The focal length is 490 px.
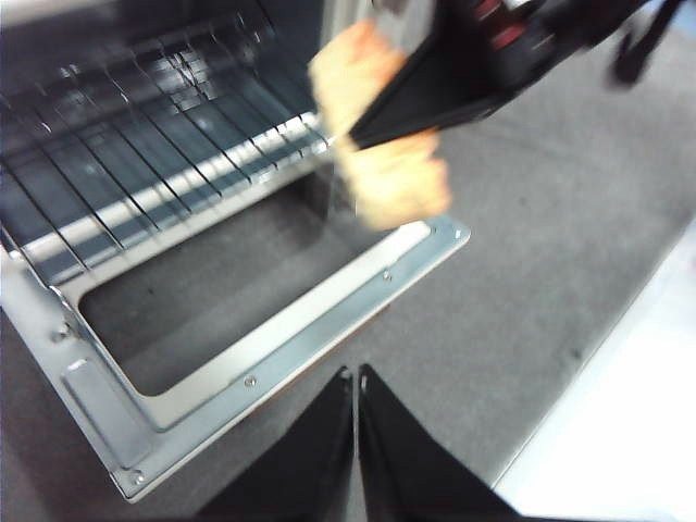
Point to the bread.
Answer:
(397, 179)

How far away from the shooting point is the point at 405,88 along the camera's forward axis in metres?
0.210

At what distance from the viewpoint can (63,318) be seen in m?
0.298

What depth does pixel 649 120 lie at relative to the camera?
610mm

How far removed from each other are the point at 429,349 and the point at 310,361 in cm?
10.6

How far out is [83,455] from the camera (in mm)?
294

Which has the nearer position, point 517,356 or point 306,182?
point 517,356

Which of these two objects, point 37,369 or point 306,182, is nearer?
point 37,369

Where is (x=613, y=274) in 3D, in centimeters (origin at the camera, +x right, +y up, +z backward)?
(23.5, -1.2, -45.3)

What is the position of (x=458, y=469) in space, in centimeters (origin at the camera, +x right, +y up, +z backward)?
(1.6, -3.2, -7.6)

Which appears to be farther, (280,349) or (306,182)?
(306,182)

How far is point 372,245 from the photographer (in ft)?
1.386

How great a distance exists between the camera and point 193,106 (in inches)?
15.93

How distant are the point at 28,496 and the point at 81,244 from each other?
0.151 meters

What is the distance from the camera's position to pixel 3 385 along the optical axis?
1.011 feet

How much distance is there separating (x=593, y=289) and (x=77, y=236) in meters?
0.409

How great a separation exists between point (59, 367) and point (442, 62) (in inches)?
10.23

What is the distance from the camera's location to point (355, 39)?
0.221 metres
